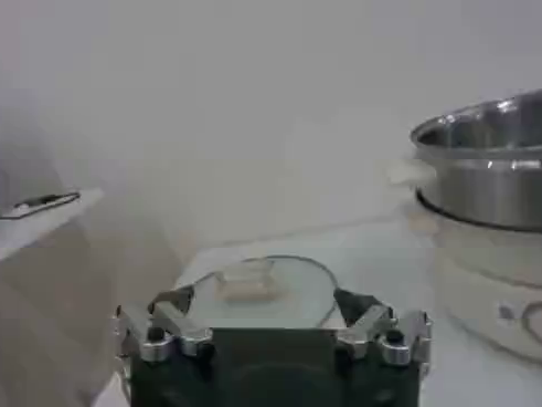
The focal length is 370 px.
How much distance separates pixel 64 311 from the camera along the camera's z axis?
99.1 cm

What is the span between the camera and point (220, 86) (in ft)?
2.416

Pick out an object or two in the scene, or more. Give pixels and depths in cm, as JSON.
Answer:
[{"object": "cover", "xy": [255, 290], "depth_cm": 57.5}]

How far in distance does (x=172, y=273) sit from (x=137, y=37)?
0.547 meters

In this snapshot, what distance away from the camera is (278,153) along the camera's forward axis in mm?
767

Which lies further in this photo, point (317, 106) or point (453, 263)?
point (317, 106)

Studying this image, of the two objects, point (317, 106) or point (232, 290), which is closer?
point (232, 290)

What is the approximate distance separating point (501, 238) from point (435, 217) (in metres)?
0.071

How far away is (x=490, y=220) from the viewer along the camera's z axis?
13.37 inches

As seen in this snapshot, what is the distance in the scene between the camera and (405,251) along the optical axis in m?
0.637

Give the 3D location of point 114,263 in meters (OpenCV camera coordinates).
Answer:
(-0.407, 0.156, 0.916)

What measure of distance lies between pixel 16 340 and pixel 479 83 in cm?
136.4

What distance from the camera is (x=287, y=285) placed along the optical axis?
618 mm

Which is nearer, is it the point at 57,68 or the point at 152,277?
the point at 57,68

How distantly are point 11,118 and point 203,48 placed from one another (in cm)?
50.3

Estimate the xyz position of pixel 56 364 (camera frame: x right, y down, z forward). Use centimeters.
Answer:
(-65.4, 49.0, 106.2)

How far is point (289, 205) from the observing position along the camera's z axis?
0.802 metres

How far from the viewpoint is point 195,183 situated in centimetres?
81.4
